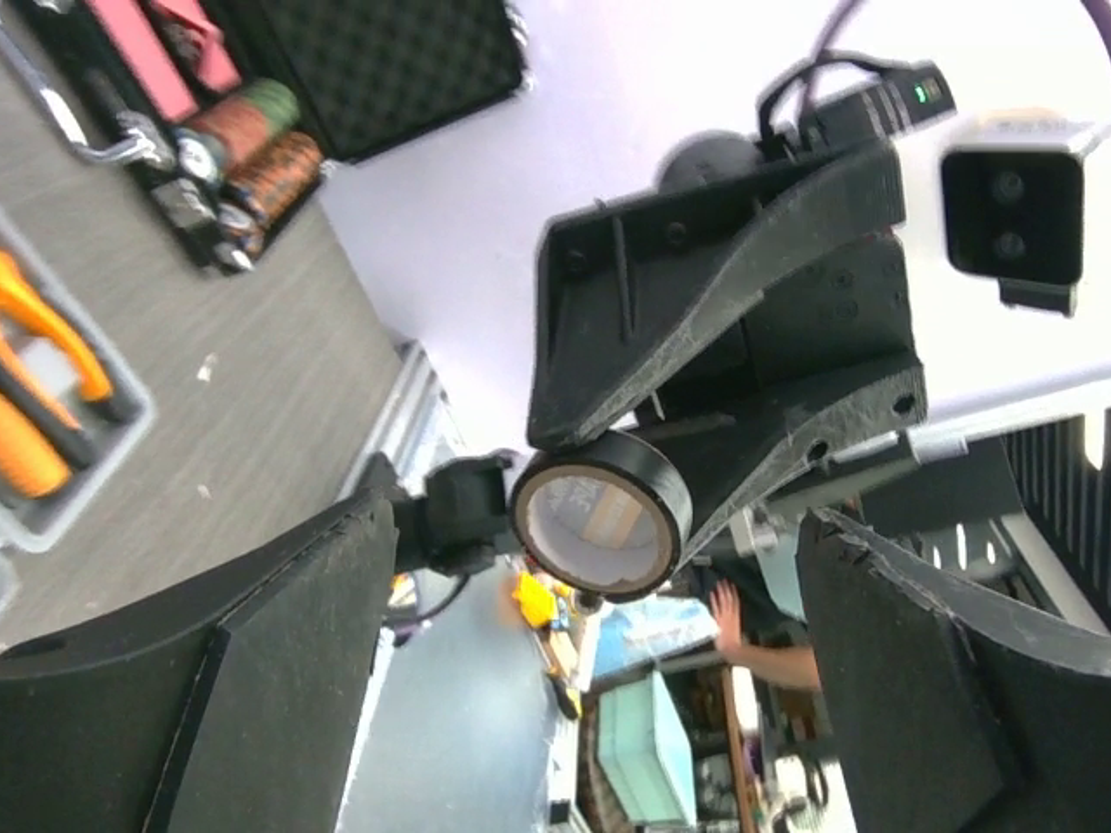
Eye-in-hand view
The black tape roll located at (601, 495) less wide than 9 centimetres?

Yes.

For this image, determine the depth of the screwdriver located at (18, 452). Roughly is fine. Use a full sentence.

The range from the camera to the screwdriver located at (18, 452) is 0.34 metres.

